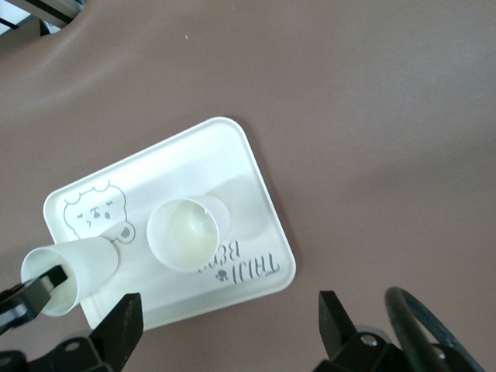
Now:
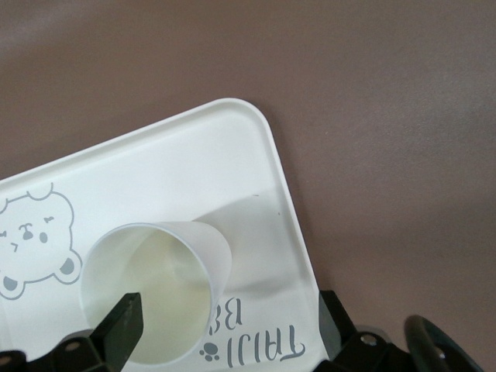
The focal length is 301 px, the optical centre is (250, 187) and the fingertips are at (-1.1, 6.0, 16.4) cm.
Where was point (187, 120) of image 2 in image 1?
[191, 133]
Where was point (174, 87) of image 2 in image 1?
[181, 111]
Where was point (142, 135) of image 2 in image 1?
[163, 145]
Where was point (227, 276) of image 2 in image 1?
[227, 227]
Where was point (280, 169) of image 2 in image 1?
[254, 159]
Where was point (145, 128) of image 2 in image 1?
[165, 140]
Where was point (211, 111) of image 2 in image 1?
[206, 126]
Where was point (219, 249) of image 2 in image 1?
[221, 211]
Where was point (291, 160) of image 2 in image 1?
[261, 151]
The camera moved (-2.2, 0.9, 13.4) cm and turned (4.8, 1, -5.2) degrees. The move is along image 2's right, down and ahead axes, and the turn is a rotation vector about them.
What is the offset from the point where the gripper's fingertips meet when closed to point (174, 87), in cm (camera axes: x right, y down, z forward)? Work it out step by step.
In image 1: (181, 111)
Lens distortion: small
With the camera's turn undone = (181, 111) rotated by (-4.8, -1, 5.2) degrees = (183, 131)
Shift in y = 131 - 87 = 44 px
Pixels from centre = 131 - 187 = -56 px
Depth = (focal length · move down - pixels from centre · move ahead) / shift = (301 · 0.9 - (-56) · 13.4) / 44 = (270.9 - (-750.4)) / 44 = 1021.3 / 44 = 23.2 cm
Right of the camera = (x - centre x) · depth / focal length = (174 - 250) · 23.2 / 301 = -5.9 cm
Down from the camera = (y - centre y) · depth / focal length = (87 - 187) · 23.2 / 301 = -7.7 cm
Offset = (right, down, depth) - fingertips = (-5.9, -7.7, 23.2) - (-1.1, 6.0, 16.4) = (-4.8, -13.7, 6.8) cm
Between the fingers? no
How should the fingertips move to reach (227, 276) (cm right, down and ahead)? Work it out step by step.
In image 1: (227, 227)
Lens distortion: small, but the parallax is too slight for a reliable depth
Estimated depth ≈ 21.6 cm
Right of the camera = (x - centre x) · depth / focal length = (227 - 250) · 21.6 / 301 = -1.7 cm
Down from the camera = (y - centre y) · depth / focal length = (276 - 187) · 21.6 / 301 = 6.4 cm
Offset = (right, down, depth) - fingertips = (-1.7, 6.4, 21.6) - (-1.1, 6.0, 16.4) = (-0.6, 0.4, 5.2) cm
Between the fingers? no
